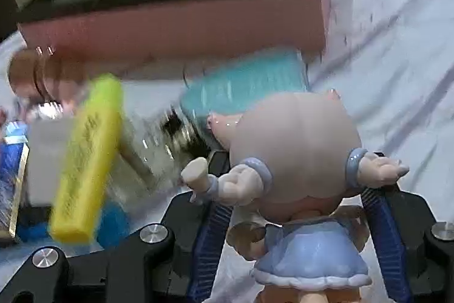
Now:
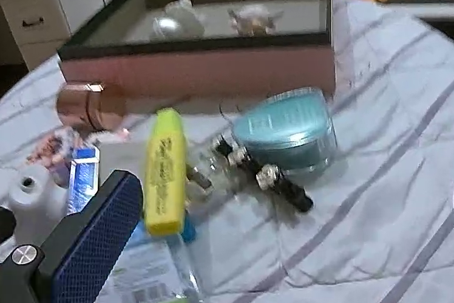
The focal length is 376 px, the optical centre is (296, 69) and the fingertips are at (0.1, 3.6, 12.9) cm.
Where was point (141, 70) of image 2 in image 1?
[100, 30]
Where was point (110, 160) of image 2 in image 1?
[38, 140]
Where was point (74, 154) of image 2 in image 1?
[8, 132]
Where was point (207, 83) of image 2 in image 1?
[173, 42]
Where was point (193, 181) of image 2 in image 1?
[131, 168]
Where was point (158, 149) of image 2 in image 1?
[83, 129]
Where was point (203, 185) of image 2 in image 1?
[142, 174]
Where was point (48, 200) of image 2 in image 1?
out of view
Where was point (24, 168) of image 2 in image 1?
out of view
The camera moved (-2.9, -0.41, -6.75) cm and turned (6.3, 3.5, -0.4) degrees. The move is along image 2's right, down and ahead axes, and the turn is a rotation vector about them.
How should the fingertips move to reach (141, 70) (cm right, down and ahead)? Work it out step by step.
Same point in image 1: (100, 30)
Lens distortion: too large to triangulate
Estimated depth ≈ 32.4 cm
Right of the camera ≈ -14.2 cm
Down from the camera ≈ 0.1 cm
From the fingertips = (right, down, depth) − fingertips = (-14.2, 0.1, 32.4) − (0.1, 3.6, 12.9) = (-14.3, -3.5, 19.5) cm
Between the fingers? no
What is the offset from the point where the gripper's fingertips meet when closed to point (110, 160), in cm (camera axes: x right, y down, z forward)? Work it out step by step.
Same point in image 1: (38, 140)
Lens distortion: too large to triangulate
Estimated depth ≈ 22.1 cm
Right of the camera ≈ -12.3 cm
Down from the camera ≈ 6.0 cm
From the fingertips = (right, down, depth) − fingertips = (-12.3, 6.0, 22.1) − (0.1, 3.6, 12.9) = (-12.4, 2.4, 9.2) cm
Between the fingers? no
